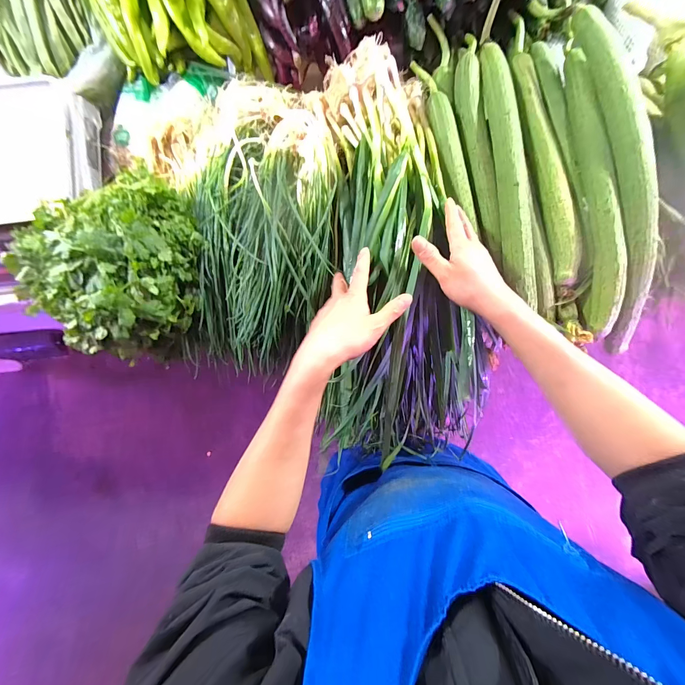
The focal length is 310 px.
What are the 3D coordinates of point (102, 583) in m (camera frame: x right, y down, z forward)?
(-1.097, 1.100, 1.398)

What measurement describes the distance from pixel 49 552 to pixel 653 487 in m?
2.059

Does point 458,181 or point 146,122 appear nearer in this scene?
point 458,181

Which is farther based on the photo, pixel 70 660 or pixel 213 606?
pixel 70 660

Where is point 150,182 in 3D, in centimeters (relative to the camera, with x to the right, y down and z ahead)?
(-27.0, -22.6, 43.1)

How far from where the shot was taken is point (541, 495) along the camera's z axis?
4.161ft

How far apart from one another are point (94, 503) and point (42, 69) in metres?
1.562

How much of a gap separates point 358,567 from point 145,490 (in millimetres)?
1513

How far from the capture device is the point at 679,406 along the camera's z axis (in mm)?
1248

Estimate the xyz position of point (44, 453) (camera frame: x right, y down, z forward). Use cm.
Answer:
(-131.5, 49.0, 135.0)

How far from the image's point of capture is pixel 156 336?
46.2cm

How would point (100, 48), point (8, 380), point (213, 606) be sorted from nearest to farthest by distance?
point (213, 606), point (100, 48), point (8, 380)

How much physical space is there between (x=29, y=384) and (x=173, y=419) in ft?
1.953

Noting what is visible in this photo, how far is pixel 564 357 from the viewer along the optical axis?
317 mm

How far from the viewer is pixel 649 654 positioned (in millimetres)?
169

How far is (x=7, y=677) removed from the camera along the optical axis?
131.9 centimetres

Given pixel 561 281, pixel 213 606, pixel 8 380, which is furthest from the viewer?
pixel 8 380

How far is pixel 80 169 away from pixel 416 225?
22.36 inches

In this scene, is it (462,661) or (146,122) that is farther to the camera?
(146,122)

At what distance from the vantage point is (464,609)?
19.6 centimetres

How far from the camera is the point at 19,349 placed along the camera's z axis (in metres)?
1.204

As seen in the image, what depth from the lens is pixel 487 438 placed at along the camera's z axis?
133.2 cm

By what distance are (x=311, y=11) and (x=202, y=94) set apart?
0.219 m
